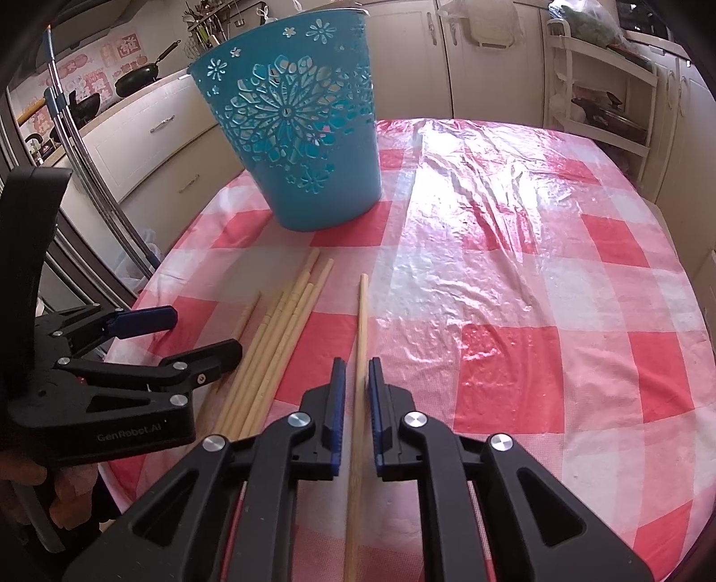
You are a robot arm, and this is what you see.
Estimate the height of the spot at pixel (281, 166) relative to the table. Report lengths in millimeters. 60
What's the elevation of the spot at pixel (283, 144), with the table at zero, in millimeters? 76
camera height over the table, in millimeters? 123
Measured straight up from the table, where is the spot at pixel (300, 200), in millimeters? 30
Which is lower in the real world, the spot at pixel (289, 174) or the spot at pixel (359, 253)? spot at pixel (359, 253)
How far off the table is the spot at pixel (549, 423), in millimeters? 0
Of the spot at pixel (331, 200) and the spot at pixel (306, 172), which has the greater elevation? spot at pixel (306, 172)
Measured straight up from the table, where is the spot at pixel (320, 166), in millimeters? 52
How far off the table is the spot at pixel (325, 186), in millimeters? 36
